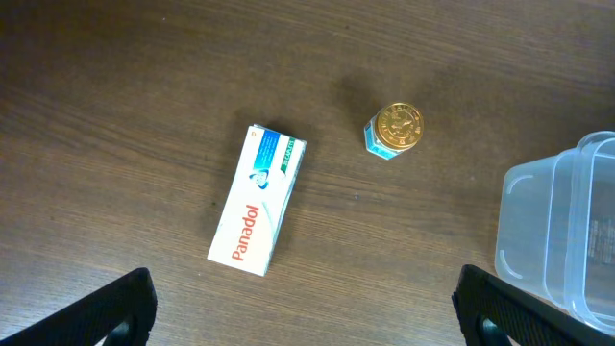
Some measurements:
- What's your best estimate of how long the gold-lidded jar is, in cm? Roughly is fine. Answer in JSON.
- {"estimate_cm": 5}
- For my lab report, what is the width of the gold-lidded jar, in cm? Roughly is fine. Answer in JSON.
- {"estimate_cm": 4}
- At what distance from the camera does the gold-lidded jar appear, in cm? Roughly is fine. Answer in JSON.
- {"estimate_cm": 26}
